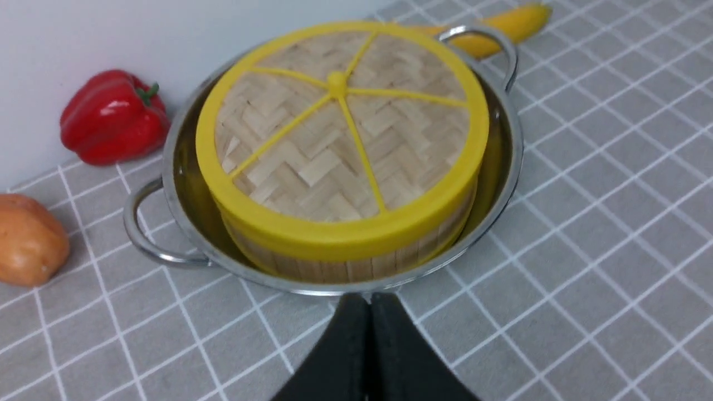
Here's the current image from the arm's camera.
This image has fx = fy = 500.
Operator: Tell me if pixel (x=519, y=30) is nearer to the camera than 30 inches. Write 1 for yes and 0 for no.
Robot: 1
Operator: Estimate the camera's range to pixel (x=667, y=271).
Robot: About 15.4 inches
Operator: Work out how far pixel (x=391, y=202) is from pixel (x=667, y=271).
Robot: About 9.2 inches
Operator: What distance separates pixel (x=420, y=186) from the camera?
Robot: About 12.8 inches
Operator: camera to pixel (x=629, y=32) distance pls
Robot: About 22.0 inches
Operator: what depth is pixel (x=568, y=180) at
Robot: About 17.5 inches
Operator: Is it the case that pixel (x=391, y=202) lies farther from the camera than pixel (x=324, y=76)? Write 1 for yes and 0 for no.
Robot: 0
Operator: If I drew a straight line from pixel (x=324, y=76) to pixel (x=420, y=186), how long would it be?
Robot: About 5.0 inches
